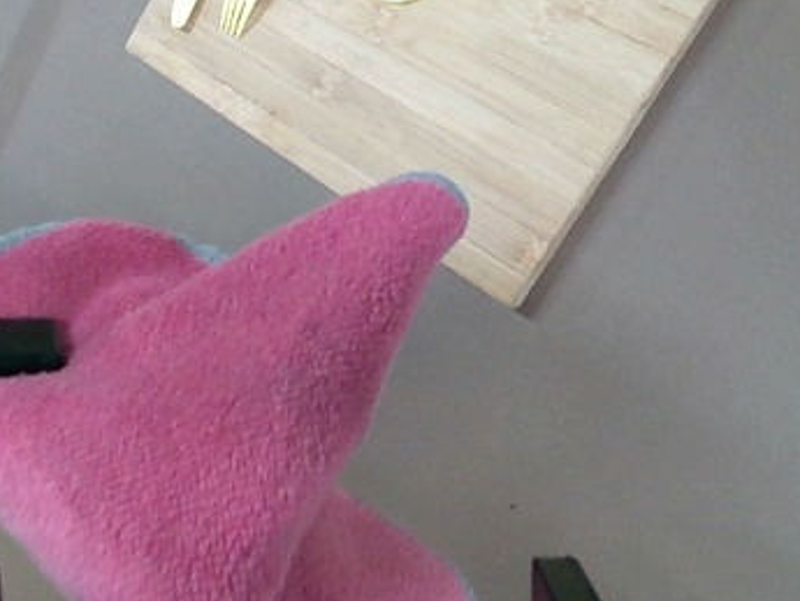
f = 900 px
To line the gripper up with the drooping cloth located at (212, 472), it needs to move 0.5 inches left.
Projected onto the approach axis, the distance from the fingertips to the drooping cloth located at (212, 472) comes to 0.9 inches.
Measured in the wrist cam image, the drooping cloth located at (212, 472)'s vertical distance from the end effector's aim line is 0.4 inches up.
